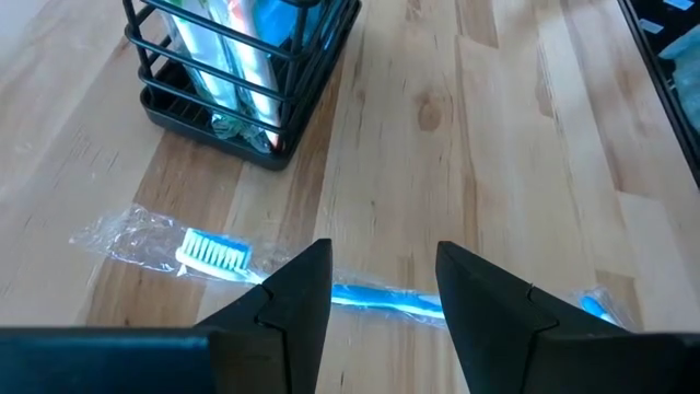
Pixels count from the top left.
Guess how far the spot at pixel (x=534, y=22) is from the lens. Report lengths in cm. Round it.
35
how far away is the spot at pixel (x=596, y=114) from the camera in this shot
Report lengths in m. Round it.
0.31
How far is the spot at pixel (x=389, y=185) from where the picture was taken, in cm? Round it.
21
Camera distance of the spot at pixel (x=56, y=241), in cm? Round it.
15
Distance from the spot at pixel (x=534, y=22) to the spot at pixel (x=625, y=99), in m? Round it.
0.11
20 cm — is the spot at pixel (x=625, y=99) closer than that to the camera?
nope
